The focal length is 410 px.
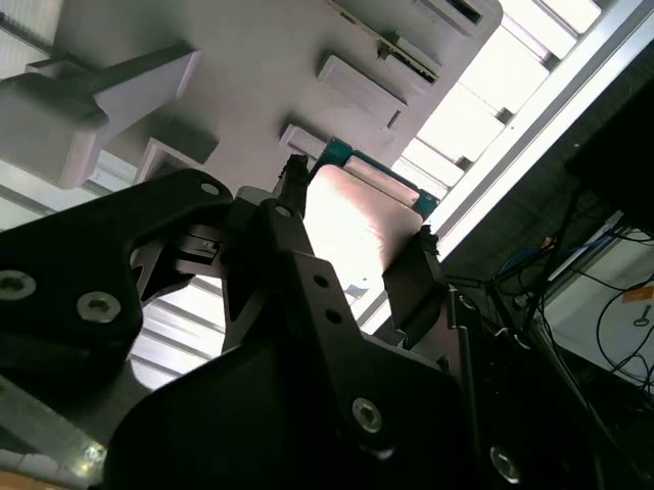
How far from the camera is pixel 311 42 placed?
23.9 centimetres

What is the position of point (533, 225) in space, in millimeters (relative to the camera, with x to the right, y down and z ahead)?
(658, -57, 1272)

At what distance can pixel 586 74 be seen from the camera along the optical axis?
0.253 metres

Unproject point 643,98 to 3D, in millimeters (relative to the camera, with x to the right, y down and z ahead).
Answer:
(823, -375, 1037)

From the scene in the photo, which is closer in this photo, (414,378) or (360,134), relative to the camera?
(414,378)

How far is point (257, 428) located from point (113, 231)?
47 mm

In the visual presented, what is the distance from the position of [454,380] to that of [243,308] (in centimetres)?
5.0

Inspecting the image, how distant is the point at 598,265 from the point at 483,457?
1356 mm

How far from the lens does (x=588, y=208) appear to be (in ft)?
3.980

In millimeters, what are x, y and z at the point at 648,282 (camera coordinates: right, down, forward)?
(970, 118, 1203)

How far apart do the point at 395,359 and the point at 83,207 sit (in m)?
0.071

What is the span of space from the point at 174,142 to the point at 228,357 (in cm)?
21.1

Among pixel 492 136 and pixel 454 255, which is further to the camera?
pixel 454 255

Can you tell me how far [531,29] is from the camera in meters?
0.240

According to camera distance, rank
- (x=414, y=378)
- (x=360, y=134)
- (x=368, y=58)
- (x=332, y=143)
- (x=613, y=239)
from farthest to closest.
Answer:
(x=613, y=239), (x=360, y=134), (x=368, y=58), (x=332, y=143), (x=414, y=378)

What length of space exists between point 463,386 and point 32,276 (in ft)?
0.261

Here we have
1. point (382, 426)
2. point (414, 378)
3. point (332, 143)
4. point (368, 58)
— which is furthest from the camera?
point (368, 58)

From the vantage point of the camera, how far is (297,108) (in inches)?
10.22

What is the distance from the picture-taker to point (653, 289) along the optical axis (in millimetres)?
1218

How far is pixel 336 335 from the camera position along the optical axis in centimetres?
7.4

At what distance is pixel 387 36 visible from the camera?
23.7 cm

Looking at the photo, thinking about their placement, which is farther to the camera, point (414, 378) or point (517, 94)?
point (517, 94)

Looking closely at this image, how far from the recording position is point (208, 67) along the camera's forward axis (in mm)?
248
